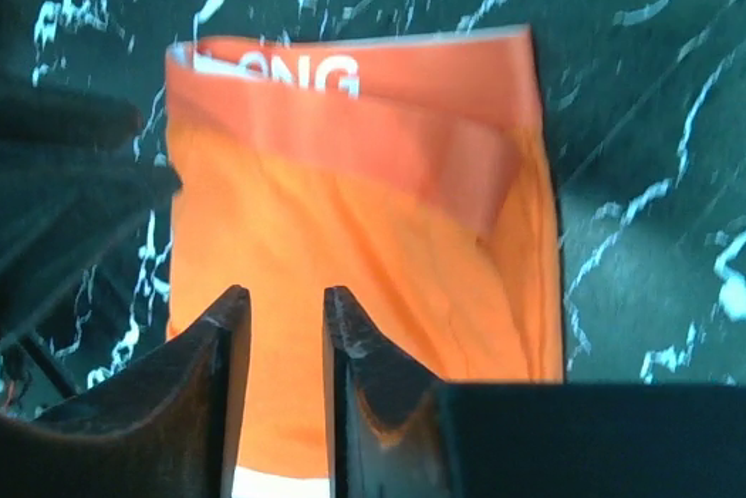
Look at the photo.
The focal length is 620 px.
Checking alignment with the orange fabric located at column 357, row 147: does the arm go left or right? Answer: Right, as far as I can tell.
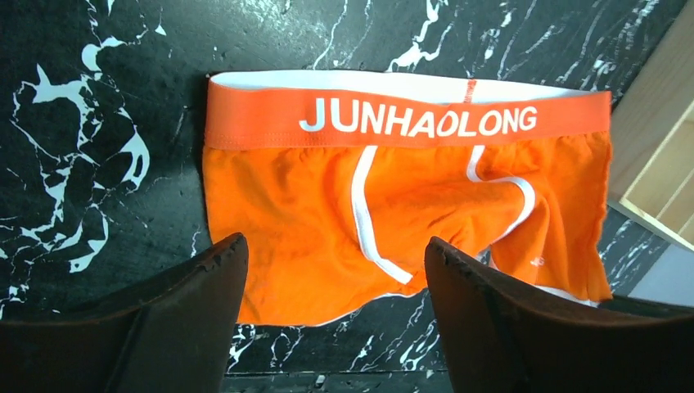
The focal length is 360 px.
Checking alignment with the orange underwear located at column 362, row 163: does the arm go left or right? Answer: Right, as far as I can tell.
